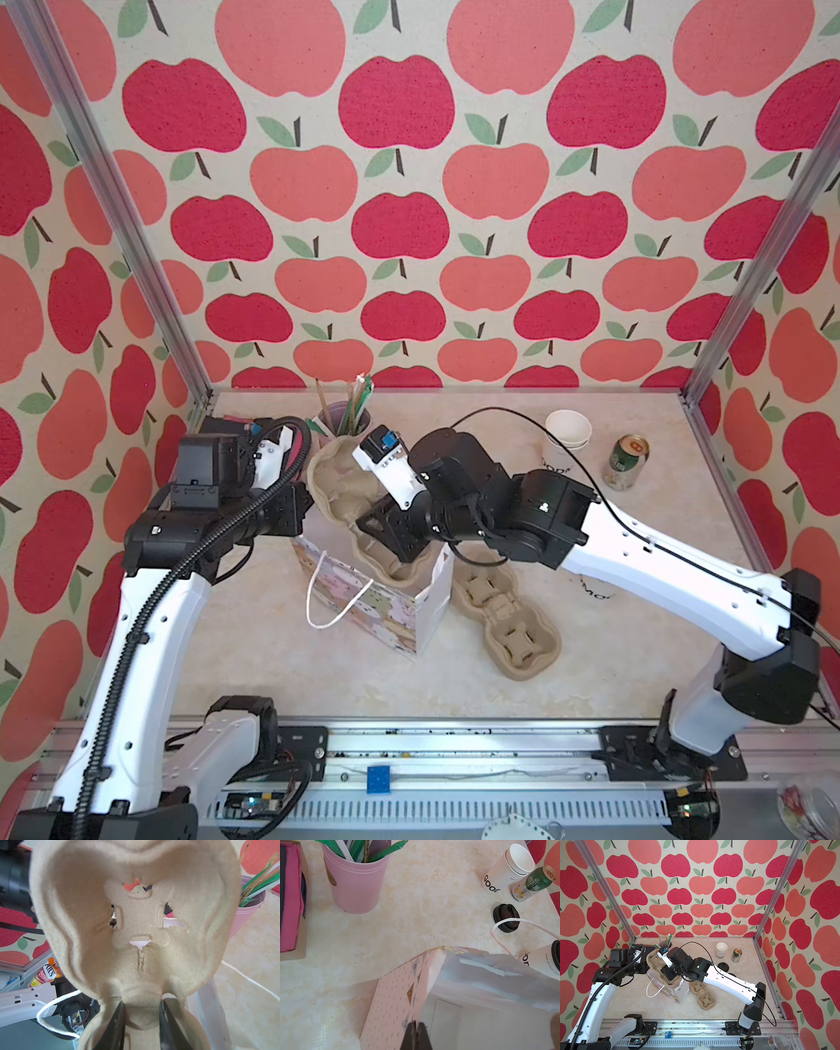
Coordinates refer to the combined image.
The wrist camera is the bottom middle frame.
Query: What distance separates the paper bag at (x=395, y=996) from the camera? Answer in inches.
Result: 7.7 in
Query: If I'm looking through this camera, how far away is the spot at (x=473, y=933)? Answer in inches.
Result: 18.9 in
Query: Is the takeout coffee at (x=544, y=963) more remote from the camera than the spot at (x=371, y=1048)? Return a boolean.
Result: true
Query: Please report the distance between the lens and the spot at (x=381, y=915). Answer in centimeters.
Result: 39.0 cm
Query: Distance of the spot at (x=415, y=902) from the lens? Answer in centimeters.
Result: 43.5 cm
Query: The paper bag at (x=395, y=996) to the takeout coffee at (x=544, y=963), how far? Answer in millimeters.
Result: 433 mm
